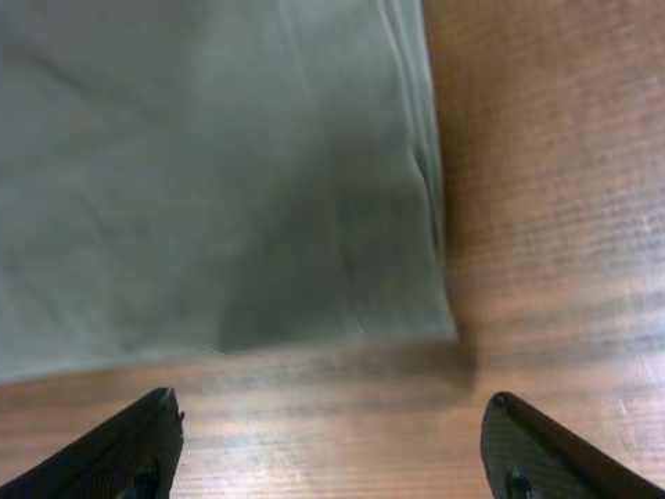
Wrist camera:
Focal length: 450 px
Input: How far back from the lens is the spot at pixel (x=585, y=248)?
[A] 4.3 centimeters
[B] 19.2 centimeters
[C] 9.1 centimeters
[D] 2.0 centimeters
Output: [C] 9.1 centimeters
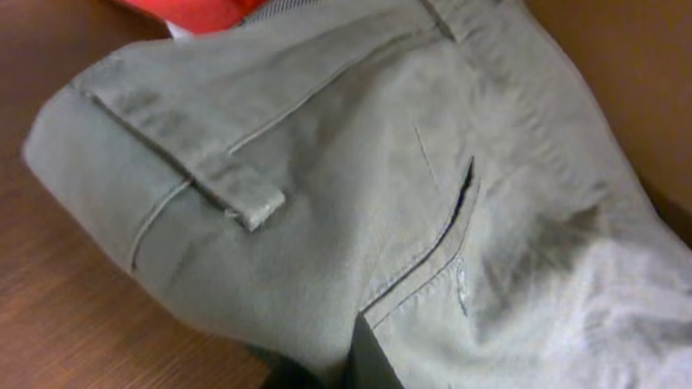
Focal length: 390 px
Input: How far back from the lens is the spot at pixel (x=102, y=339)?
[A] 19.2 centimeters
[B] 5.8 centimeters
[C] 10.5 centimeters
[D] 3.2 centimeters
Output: [A] 19.2 centimeters
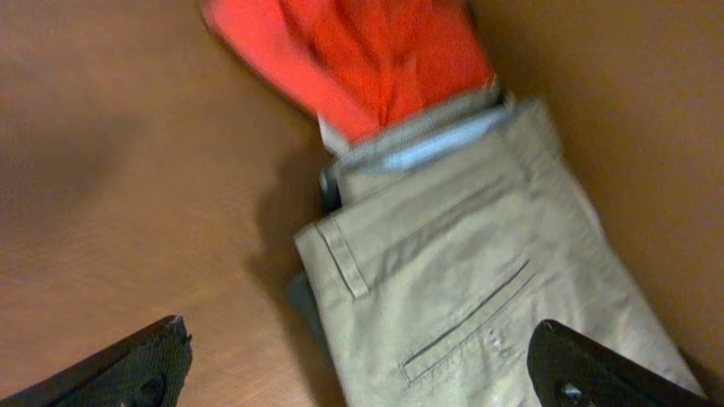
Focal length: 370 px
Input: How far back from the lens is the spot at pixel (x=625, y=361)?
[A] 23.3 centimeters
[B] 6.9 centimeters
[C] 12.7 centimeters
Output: [B] 6.9 centimeters
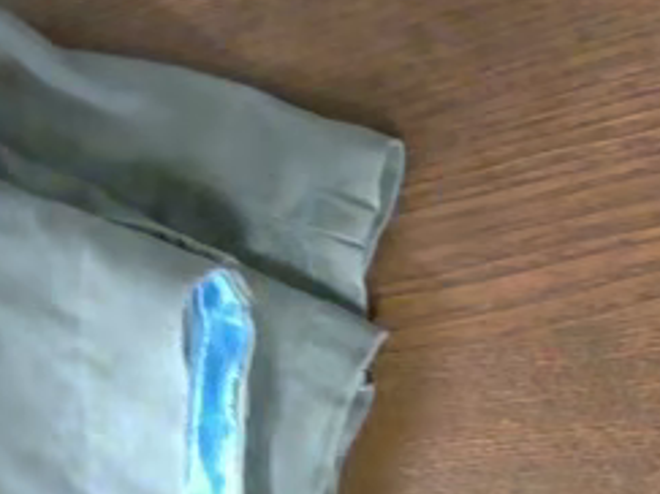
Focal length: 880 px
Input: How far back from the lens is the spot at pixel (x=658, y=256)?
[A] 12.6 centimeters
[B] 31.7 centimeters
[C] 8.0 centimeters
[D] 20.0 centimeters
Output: [D] 20.0 centimeters
